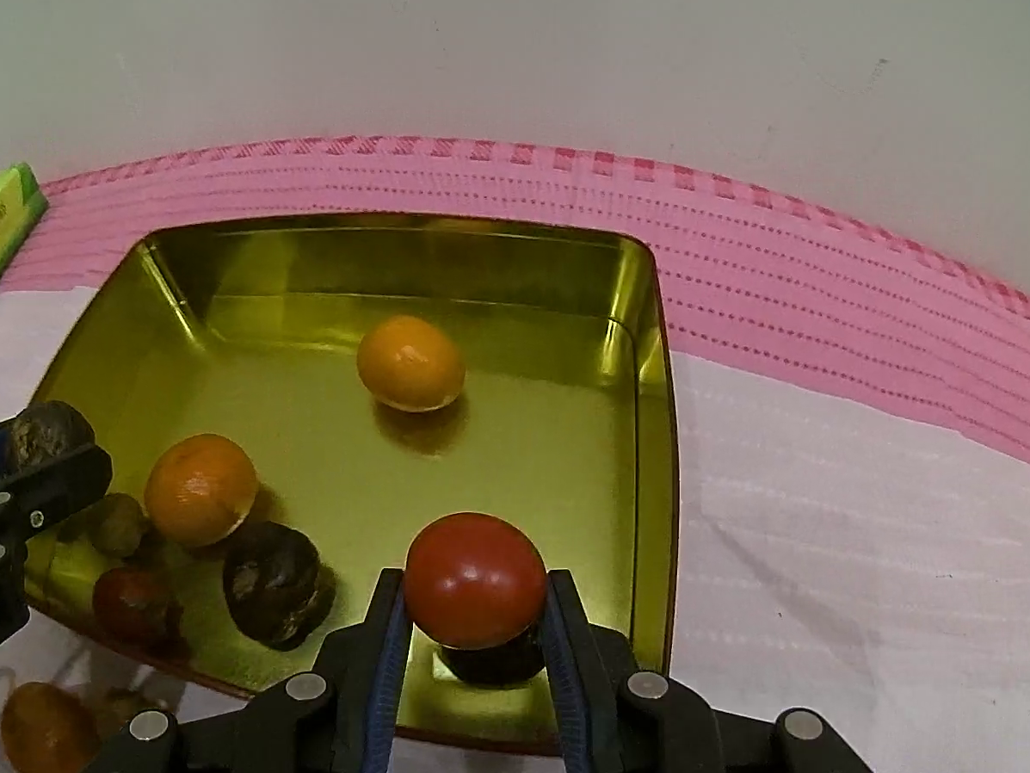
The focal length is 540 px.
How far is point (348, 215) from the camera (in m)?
0.198
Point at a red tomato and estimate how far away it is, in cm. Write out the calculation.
Position in the image: (477, 580)
Edges: (403, 581), (545, 581)
Size in the image = 545 - 403 = 142 px
Real size ≈ 3.0 cm
Depth = focal length * real size / size in the image = 540 * 3.0 / 142 = 11.4 cm
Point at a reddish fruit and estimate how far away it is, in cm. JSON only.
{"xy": [132, 601], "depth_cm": 14.6}
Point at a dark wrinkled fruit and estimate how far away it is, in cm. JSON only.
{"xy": [46, 425], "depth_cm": 12.8}
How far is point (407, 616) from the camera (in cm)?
11.1
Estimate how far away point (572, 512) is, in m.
0.181
